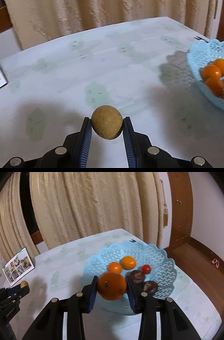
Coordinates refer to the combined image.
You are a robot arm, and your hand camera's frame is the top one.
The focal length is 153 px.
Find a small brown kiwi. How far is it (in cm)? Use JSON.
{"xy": [106, 122], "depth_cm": 10.9}
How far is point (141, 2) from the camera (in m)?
0.73
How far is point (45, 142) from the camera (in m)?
0.21
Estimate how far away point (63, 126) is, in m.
0.23
